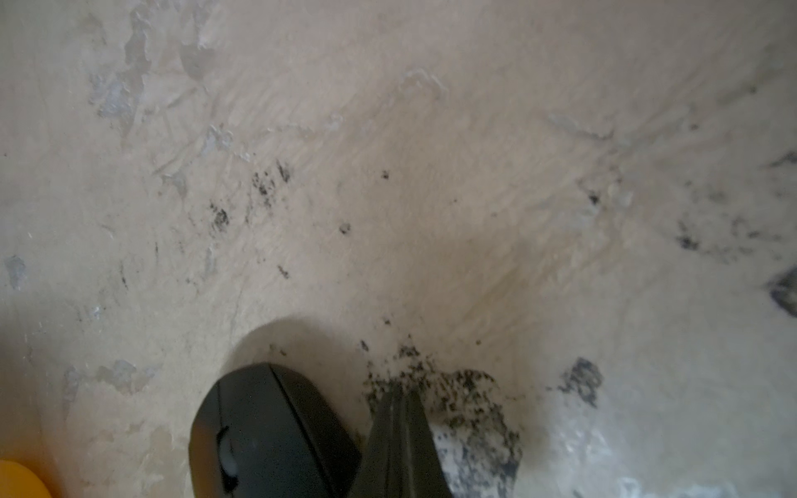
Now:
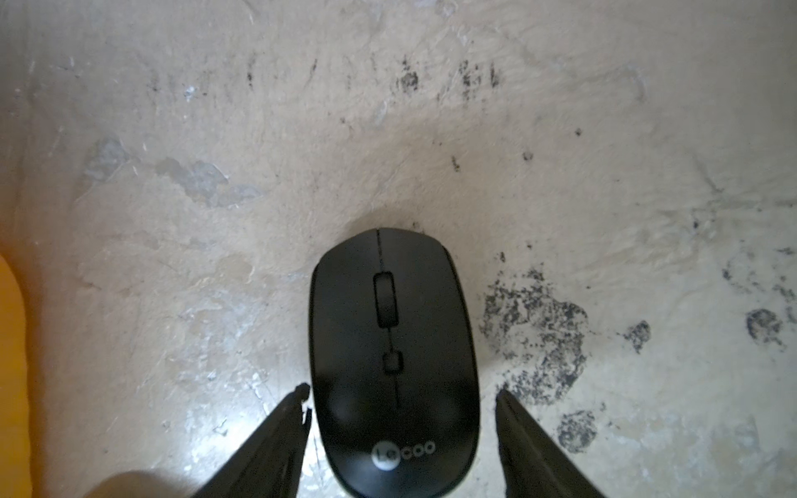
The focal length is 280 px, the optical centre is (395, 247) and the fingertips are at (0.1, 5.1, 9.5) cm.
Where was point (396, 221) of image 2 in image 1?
[256, 351]
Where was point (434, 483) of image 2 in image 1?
out of view
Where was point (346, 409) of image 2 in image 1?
out of view
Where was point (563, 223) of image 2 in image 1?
[412, 279]
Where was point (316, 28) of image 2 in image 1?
[148, 218]
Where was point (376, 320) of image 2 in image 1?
[222, 486]
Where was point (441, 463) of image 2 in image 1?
out of view
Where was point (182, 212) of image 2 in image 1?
[119, 406]
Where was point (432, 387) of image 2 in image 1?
out of view
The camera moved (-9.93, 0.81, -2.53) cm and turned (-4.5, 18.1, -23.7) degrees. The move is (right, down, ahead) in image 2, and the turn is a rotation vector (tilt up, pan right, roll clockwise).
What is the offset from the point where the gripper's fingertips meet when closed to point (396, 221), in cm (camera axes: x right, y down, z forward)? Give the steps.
Match in image 1: (256, 351)
Lens distortion: small
Corrected for the turn = (256, 351) rotated by (4.5, -18.1, 23.7) degrees = (89, 251)
Parallax in x = 89 - 396 = -307 px
Pixels from centre = 89 - 395 = -306 px
Depth = (focal length * move right - pixels from centre * move ahead) / parallax = (280 * (-9.93) - (-306) * (-2.53)) / (-307) = (-2780.4 - 774.18) / (-307) = -3554.58 / (-307) = 11.6 cm
Right of the camera = (x - centre x) * depth / focal length = (396 - 395) * 11.6 / 280 = 0.0 cm
Down from the camera = (y - centre y) * depth / focal length = (221 - 247) * 11.6 / 280 = -1.1 cm
From the fingertips = (right, down, depth) - fingertips = (0.0, -1.1, 11.6) - (0.1, 5.1, 9.5) = (-0.1, -6.2, 2.1) cm
Between the fingers? no
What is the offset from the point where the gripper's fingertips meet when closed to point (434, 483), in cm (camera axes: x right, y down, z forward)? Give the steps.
Match in image 1: out of view, so can't triangulate
Depth ≈ 8.7 cm
Right of the camera ≈ 1.2 cm
Down from the camera ≈ 6.8 cm
From the fingertips = (right, down, depth) - fingertips = (1.2, 6.8, 8.7) - (0.1, 5.1, 9.5) = (1.1, 1.7, -0.8) cm
Between the fingers? maybe
